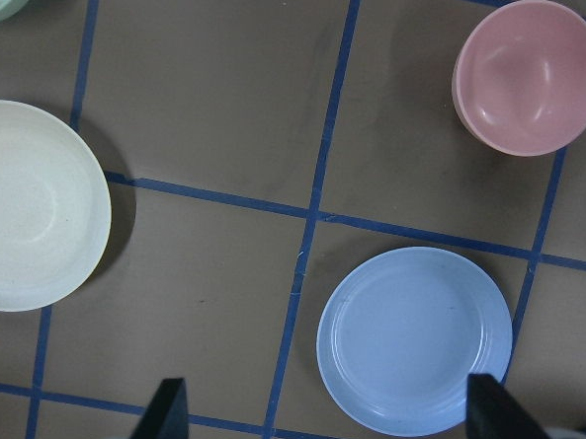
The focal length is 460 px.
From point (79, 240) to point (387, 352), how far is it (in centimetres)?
33.7

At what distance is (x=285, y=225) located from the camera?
1.545 ft

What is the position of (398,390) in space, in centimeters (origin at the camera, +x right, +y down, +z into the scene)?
(11.4, 18.4, 49.5)

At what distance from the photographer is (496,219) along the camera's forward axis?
48.0cm

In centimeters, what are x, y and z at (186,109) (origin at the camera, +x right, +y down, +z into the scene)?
(-10.5, -10.8, 45.3)

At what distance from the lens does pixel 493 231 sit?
18.95 inches

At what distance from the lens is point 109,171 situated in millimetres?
456

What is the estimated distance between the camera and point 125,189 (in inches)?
18.08

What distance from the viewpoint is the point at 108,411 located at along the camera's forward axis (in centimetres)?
48.6

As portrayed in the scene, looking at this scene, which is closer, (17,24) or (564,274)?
(17,24)

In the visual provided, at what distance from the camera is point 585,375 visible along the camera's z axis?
505 millimetres

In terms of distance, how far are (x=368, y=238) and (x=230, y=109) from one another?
191mm

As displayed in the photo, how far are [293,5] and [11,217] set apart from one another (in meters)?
0.347

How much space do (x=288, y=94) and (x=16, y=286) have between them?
332 mm

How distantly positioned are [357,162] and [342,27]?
133mm

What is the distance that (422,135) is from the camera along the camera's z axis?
46.7cm

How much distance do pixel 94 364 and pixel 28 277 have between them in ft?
0.368

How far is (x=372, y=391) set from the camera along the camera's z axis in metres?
0.493

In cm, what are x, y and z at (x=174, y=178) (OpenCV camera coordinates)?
(-11.9, -4.2, 46.0)

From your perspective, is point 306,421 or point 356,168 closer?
point 356,168

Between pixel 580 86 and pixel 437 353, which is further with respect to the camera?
pixel 437 353
